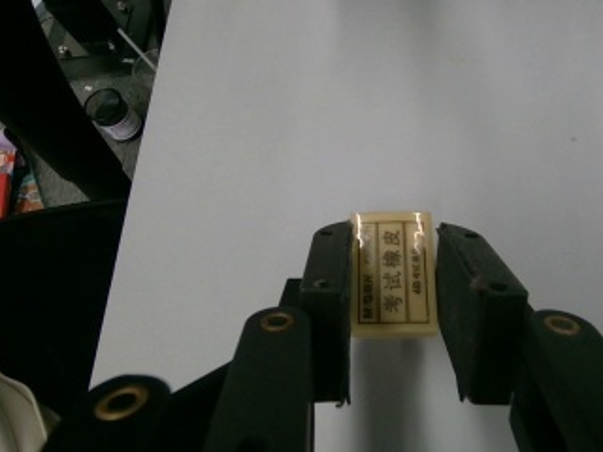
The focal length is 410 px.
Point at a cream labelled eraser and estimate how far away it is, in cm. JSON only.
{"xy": [394, 300], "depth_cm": 8.5}
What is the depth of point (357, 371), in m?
0.121
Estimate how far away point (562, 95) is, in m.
0.149
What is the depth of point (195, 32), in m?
0.183
